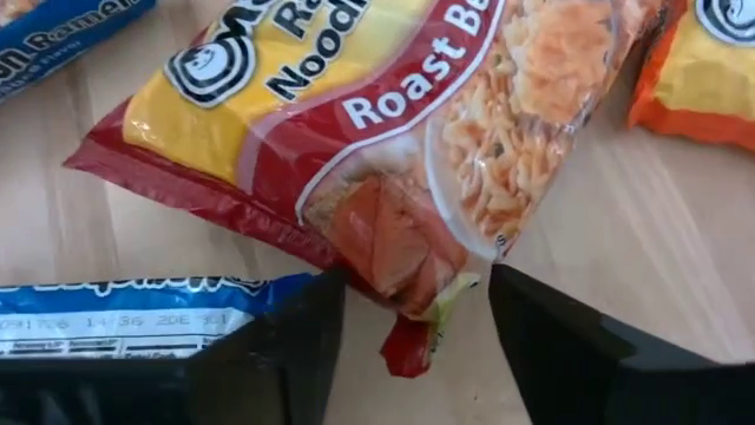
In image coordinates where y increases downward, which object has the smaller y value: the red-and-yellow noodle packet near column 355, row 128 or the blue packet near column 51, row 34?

The blue packet

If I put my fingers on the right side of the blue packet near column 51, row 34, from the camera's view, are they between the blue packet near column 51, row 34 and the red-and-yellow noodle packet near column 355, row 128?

Yes

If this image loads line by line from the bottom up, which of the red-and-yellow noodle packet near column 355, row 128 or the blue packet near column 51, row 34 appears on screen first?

The red-and-yellow noodle packet

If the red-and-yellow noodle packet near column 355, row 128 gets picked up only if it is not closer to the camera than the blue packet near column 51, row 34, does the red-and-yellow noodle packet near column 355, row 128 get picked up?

No

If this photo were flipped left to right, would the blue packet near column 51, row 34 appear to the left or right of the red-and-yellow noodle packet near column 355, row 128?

Right

